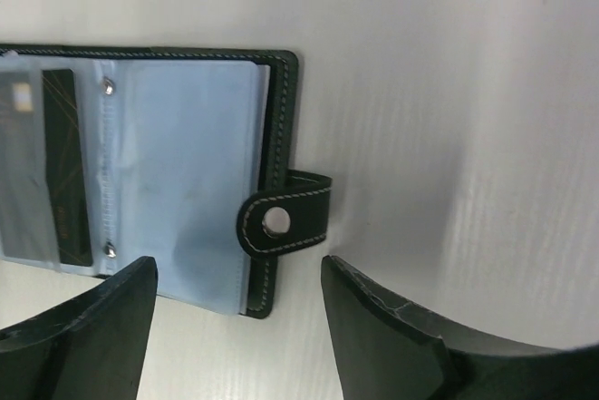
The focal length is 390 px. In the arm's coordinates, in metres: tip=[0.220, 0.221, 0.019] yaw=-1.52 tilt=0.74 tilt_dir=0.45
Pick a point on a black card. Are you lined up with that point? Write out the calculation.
Black card: at (61, 108)
Going straight down, the gripper lands at: (243, 258)
Error right in the image ≈ -0.081 m
Error up in the image ≈ 0.059 m
Image right, in the arm's axes = (cos(yaw), sin(yaw)) = (cos(-1.52), sin(-1.52)) = (0.051, -0.999)
Image up, in the arm's axes = (-sin(yaw), cos(yaw)) = (0.999, 0.051)
Move = error right × image right + error up × image up = -0.081 × (0.051, -0.999) + 0.059 × (0.999, 0.051) = (0.055, 0.084) m
Goal = tip + move = (0.220, 0.221) + (0.055, 0.084) = (0.275, 0.305) m
Distance to move = √(0.055² + 0.084²) = 0.100 m
Lined up (within 0.02 m)? 0.100 ≥ 0.02, so no
